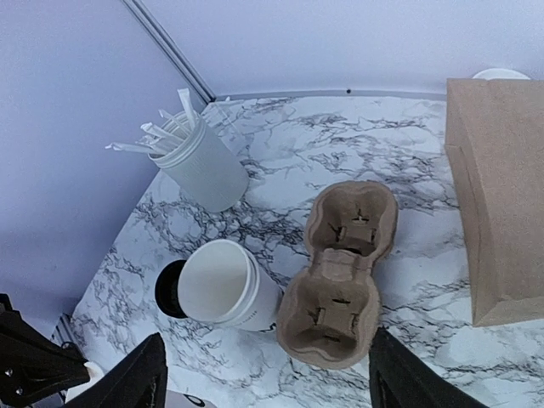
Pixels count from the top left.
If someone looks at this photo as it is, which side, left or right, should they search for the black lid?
Left
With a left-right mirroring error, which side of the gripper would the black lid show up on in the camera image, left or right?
Right
